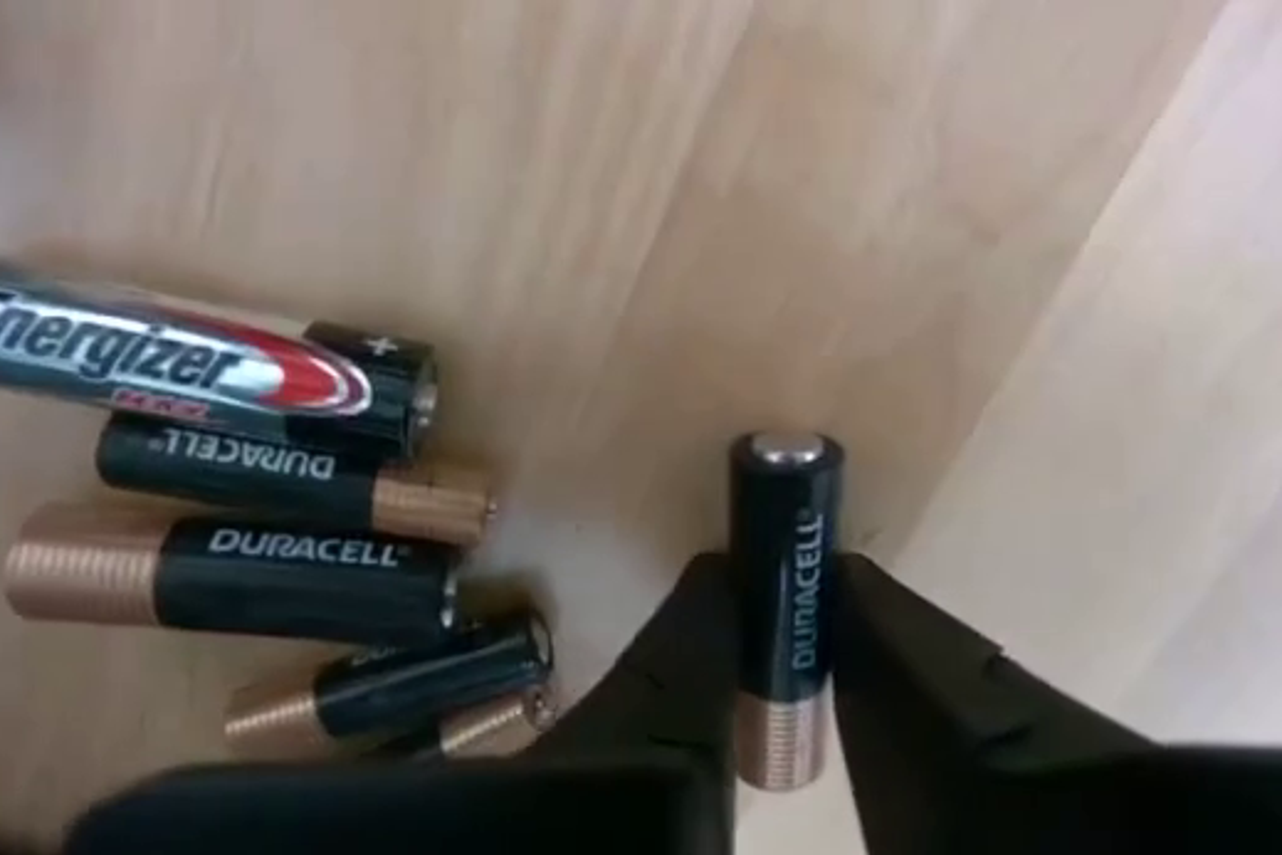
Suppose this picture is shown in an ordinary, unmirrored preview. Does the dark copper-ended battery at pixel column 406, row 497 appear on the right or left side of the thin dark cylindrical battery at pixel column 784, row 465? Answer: left
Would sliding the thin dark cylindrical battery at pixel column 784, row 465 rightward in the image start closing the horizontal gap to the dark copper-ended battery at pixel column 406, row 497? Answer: no
